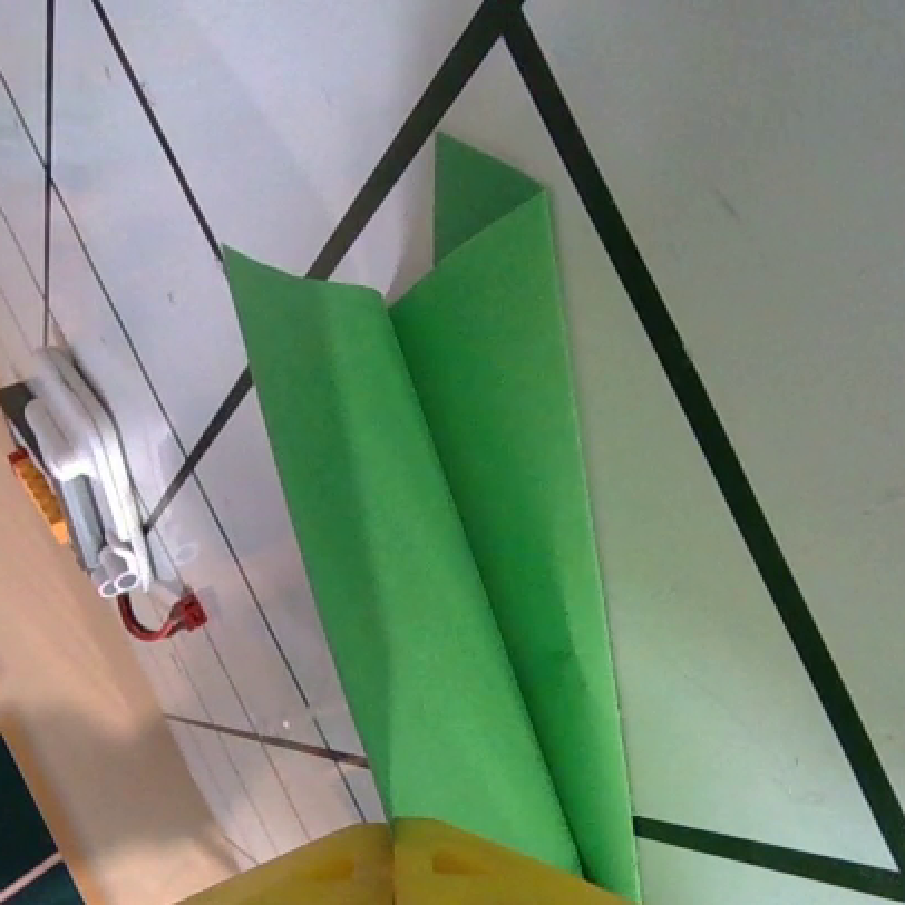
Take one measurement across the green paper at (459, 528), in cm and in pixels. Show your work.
True size ≈ 3.7 cm
Opposite edges: (301, 550), (586, 511)
Apparent size = sqrt((586 - 301)^2 + (550 - 511)^2) = 288 px
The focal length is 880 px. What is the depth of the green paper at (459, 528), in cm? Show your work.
Depth = focal length * true size / apparent size = 880 * 3.7 / 288 = 11.3 cm
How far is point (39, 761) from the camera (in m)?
0.681
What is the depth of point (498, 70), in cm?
9.2
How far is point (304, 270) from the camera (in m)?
0.151
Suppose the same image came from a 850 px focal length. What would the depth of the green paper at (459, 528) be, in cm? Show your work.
Depth = focal length * true size / apparent size = 850 * 3.7 / 288 = 10.9 cm
